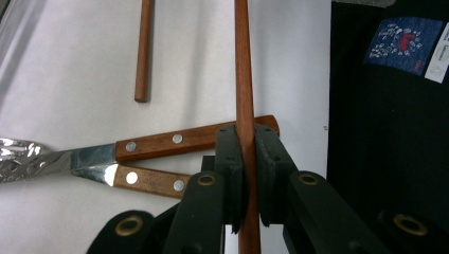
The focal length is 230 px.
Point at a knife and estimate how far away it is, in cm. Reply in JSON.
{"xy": [91, 162], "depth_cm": 13.2}
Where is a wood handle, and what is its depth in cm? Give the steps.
Pixel: (159, 182)
Opposite edges: (149, 192), (153, 169)
Span in pixels = sqrt((153 - 149)^2 + (192 - 169)^2) = 23 px
Actual span: about 1.3 cm
Depth = focal length * actual span / span in pixels = 230 * 1.3 / 23 = 13.0 cm
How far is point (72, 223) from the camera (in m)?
0.134
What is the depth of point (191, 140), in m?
0.136
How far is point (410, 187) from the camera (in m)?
0.148
